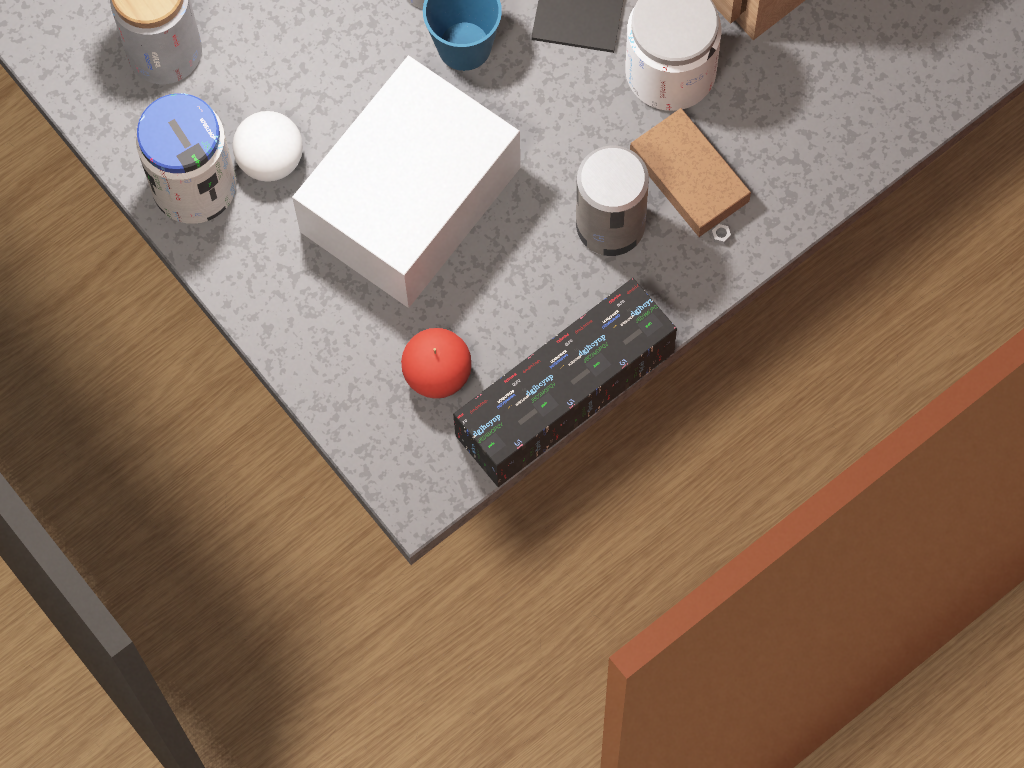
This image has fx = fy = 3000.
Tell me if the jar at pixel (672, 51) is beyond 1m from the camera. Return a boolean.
true

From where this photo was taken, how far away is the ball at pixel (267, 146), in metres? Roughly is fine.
approximately 2.8m

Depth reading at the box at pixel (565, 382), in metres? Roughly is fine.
approximately 2.7m

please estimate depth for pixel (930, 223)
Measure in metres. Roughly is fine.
approximately 3.6m

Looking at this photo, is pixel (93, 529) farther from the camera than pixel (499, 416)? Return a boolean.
true

